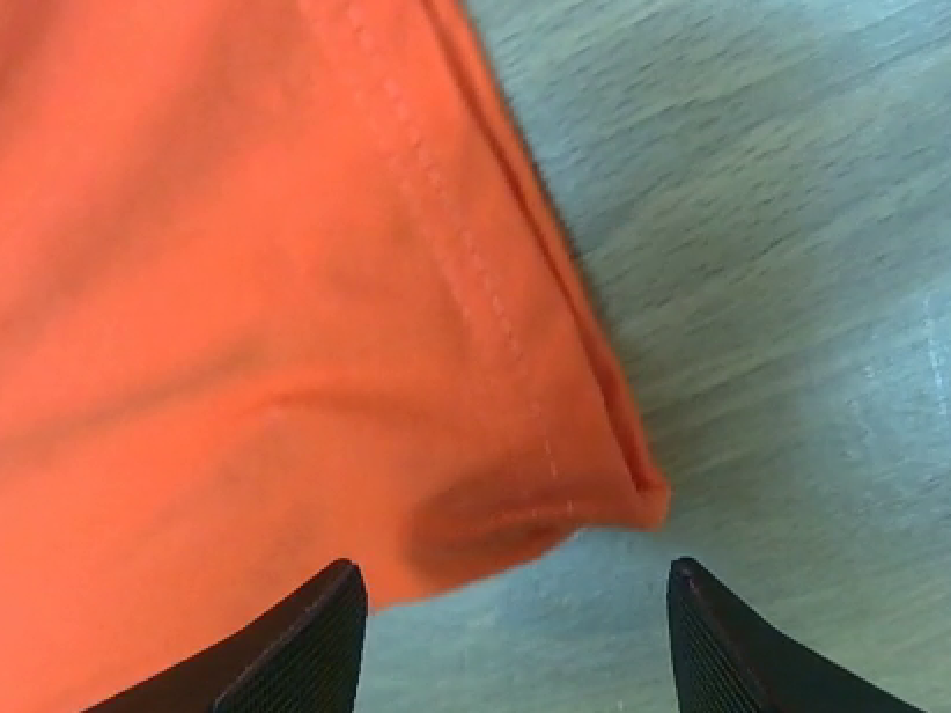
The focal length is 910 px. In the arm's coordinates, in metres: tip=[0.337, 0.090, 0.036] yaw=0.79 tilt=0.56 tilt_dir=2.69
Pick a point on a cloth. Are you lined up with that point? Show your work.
Cloth: at (195, 306)
Going straight down, the gripper lands at: (538, 529)
Offset right in the image ≈ -0.063 m
Offset up in the image ≈ 0.041 m
Image right, in the arm's axes = (cos(yaw), sin(yaw)) = (cos(0.79), sin(0.79)) = (0.704, 0.710)
Image up, in the arm's axes = (-sin(yaw), cos(yaw)) = (-0.710, 0.704)
Move = offset right · image right + offset up · image up = -0.063 · (0.704, 0.710) + 0.041 · (-0.710, 0.704) = (-0.073, -0.016) m
Goal = tip + move = (0.337, 0.090) + (-0.073, -0.016) = (0.264, 0.074) m
Distance to move = √((-0.073)² + (-0.016)²) = 0.075 m
Lined up (within 0.02 m)? 0.075 ≥ 0.02, so no
